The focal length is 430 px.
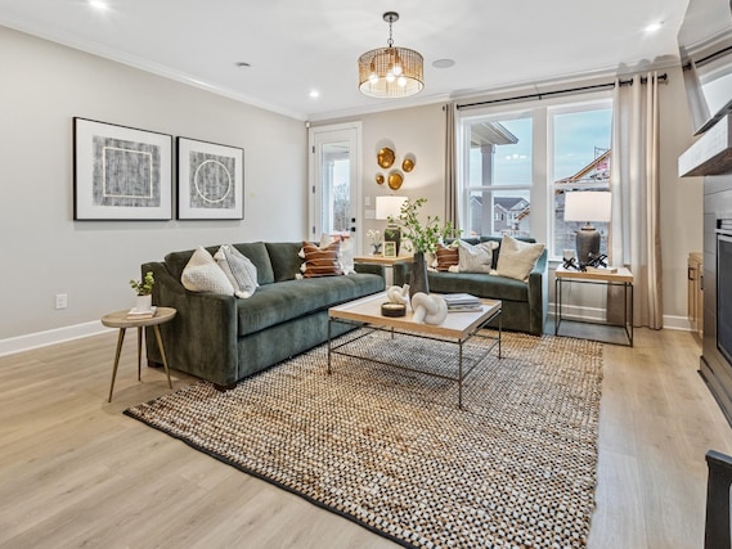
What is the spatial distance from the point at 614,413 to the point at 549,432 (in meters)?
0.51

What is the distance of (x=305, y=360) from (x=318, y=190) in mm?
3592

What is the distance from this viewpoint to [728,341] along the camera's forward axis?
2.40 m

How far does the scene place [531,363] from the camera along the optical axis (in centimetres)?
310

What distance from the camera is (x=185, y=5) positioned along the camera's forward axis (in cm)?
306

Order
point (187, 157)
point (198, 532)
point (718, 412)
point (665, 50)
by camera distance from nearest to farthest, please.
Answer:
point (198, 532) → point (718, 412) → point (665, 50) → point (187, 157)

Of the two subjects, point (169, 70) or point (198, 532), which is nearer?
point (198, 532)

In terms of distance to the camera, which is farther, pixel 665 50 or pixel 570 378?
pixel 665 50

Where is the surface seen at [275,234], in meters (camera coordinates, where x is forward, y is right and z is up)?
(5.80, -1.21, 0.54)

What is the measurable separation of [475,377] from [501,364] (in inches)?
13.9

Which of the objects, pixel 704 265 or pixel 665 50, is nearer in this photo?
pixel 704 265

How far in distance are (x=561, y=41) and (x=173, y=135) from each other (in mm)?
3763

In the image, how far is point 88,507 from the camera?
1.56 m

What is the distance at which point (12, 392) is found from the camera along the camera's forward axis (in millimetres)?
2581

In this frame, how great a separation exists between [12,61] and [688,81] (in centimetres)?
488

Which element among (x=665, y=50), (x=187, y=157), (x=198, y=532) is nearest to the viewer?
(x=198, y=532)

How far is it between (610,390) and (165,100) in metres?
4.62

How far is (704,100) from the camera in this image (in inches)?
101

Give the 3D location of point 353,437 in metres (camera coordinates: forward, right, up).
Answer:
(2.03, -0.06, -0.77)

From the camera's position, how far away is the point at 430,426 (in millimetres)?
2149

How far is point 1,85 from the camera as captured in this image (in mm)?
3223

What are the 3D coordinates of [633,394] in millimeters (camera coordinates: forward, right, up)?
(2578, 1597, -714)

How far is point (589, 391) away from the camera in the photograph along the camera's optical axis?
102 inches
